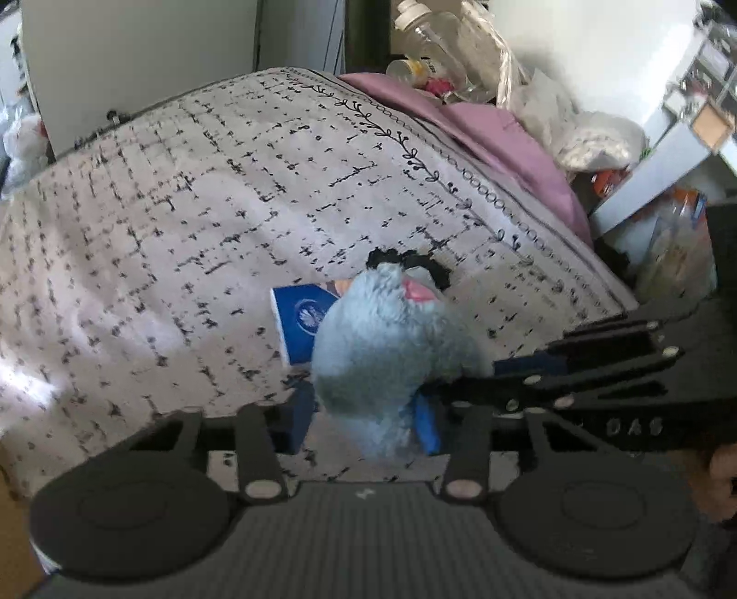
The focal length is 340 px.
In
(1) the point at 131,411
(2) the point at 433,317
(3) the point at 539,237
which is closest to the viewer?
(2) the point at 433,317

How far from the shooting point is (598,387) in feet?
0.340

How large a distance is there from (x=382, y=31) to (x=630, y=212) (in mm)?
481

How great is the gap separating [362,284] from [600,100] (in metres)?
0.765

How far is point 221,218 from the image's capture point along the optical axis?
0.829 feet

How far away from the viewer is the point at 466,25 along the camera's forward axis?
40.1cm

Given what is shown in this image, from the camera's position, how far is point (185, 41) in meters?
0.872

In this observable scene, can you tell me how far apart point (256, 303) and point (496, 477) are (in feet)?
0.626

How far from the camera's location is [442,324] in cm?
14.0

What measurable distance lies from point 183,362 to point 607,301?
35.8 centimetres

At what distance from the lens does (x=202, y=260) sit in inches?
9.13

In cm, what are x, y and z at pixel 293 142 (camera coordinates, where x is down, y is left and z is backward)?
(-16.2, 6.9, -30.2)

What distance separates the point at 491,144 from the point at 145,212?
400 millimetres

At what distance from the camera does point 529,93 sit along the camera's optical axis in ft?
1.400

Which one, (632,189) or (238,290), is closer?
(238,290)

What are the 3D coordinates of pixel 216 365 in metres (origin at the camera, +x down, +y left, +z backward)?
(0.035, 0.091, -0.197)

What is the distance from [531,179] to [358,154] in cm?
22.8

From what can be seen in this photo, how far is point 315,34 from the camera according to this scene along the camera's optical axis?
909mm

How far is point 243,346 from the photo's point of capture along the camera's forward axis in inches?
8.10

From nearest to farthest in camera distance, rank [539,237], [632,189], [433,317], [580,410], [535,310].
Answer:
1. [580,410]
2. [433,317]
3. [535,310]
4. [539,237]
5. [632,189]

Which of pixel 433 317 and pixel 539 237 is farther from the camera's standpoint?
pixel 539 237

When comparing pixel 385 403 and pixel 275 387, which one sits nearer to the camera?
pixel 385 403

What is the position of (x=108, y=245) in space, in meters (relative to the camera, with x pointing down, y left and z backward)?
(-0.051, 0.208, -0.220)
